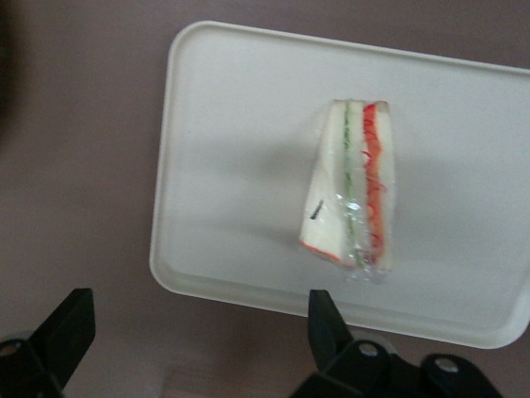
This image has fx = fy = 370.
Would the sandwich survive a crop that discards the left half of the image?
yes
Which side edge, left or right, could the sandwich reach with the shorter sideways trip?
right
